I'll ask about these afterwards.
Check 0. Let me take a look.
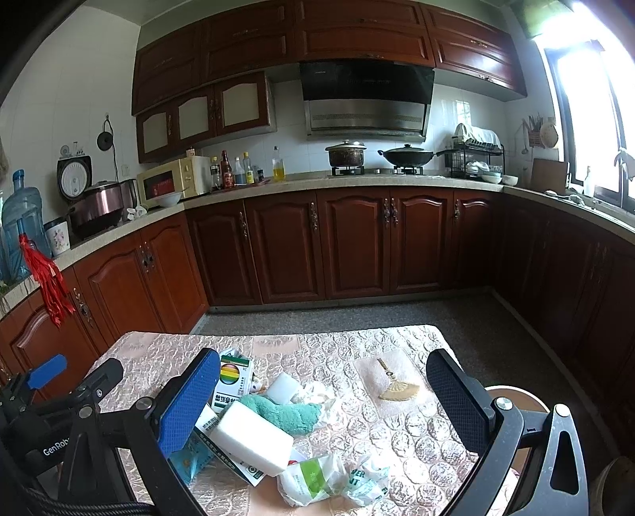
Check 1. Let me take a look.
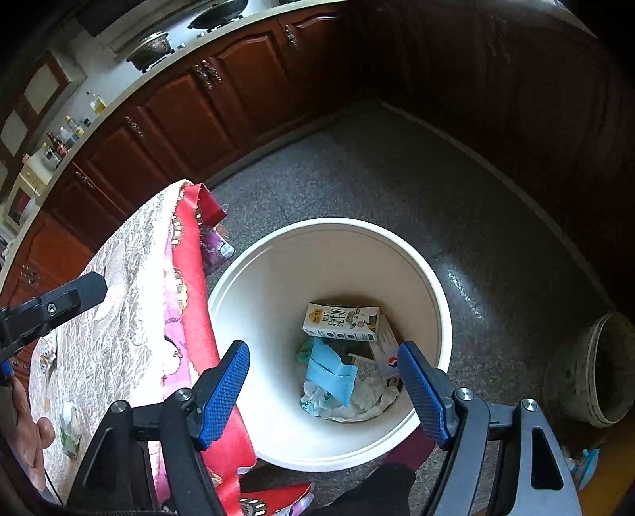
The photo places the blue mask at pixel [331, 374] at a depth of 0.35 meters.
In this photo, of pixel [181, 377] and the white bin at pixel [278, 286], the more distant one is the white bin at pixel [278, 286].
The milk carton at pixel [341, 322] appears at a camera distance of 0.39 meters.
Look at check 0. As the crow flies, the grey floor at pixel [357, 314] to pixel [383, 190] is 0.75 meters.
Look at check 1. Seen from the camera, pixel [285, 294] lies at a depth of 0.37 meters.
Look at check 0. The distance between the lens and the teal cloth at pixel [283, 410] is 0.28 meters.
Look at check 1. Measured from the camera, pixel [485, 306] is 0.59 meters away.
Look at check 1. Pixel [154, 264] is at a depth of 0.21 meters.
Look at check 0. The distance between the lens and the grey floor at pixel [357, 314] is 1.49 meters.
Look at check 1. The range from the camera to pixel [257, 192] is 1.11 meters.
